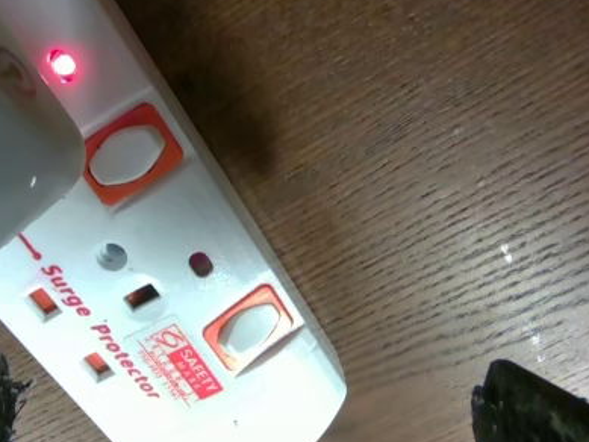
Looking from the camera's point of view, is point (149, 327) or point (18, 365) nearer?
point (149, 327)

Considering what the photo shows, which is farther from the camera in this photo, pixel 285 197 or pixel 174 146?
pixel 285 197

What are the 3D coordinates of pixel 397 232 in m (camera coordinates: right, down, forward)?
(0.030, 0.003, 0.151)

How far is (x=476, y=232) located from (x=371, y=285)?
1.38 inches

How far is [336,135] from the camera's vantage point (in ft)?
0.449

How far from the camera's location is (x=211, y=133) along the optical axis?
13.2cm

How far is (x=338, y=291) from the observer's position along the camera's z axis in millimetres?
156

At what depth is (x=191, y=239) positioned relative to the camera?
0.383ft

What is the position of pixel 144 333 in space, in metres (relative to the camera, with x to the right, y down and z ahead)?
(-0.038, 0.029, 0.123)

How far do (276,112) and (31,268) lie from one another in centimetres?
7.3

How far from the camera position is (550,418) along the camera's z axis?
7.8cm

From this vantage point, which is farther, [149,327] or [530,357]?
[530,357]

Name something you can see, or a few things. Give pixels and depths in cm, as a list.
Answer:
- small red lamp (61, 65): 9.8 cm
- red-framed switch (126, 156): 10.7 cm
- socket (223, 277): 12.2 cm

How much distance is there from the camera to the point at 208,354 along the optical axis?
0.128m

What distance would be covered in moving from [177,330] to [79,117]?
0.189 ft

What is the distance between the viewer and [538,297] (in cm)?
16.6

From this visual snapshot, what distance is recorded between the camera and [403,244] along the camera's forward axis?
0.501 feet

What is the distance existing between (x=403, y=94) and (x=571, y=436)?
0.089 meters
